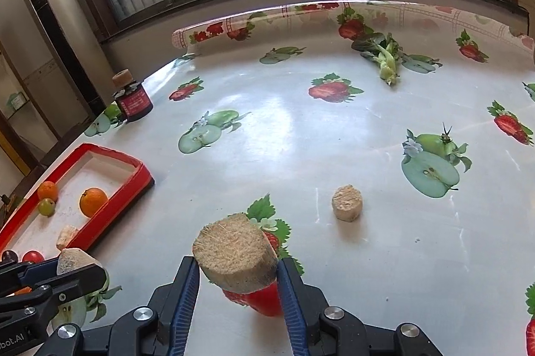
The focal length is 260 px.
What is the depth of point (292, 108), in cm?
31.1
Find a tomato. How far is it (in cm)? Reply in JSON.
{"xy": [33, 256], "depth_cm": 23.0}
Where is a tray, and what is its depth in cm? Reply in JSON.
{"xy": [76, 169], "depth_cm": 38.0}
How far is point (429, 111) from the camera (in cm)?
23.9
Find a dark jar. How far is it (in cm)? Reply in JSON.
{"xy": [131, 98], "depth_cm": 41.1}
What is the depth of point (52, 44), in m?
1.308
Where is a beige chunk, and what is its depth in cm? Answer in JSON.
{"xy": [232, 252], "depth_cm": 11.5}
